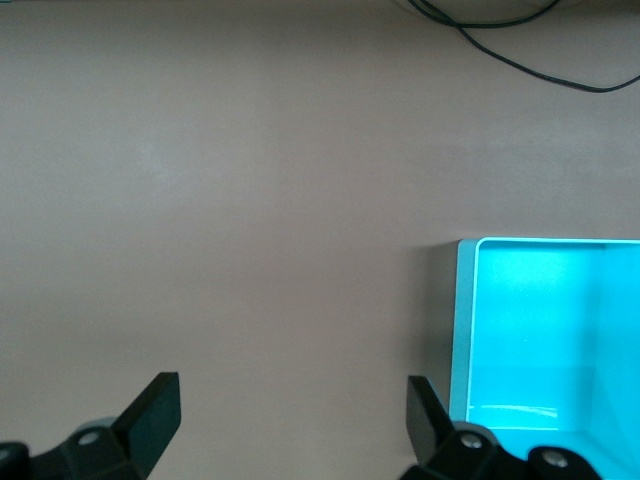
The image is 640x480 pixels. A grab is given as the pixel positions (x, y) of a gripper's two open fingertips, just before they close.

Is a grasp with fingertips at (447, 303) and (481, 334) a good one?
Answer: Yes

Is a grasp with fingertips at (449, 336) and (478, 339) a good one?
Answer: Yes

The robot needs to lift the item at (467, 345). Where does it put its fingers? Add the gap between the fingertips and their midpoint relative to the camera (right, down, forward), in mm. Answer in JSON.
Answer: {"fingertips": [[449, 330], [478, 340]], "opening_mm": 41, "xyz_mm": [193, 128, 526]}

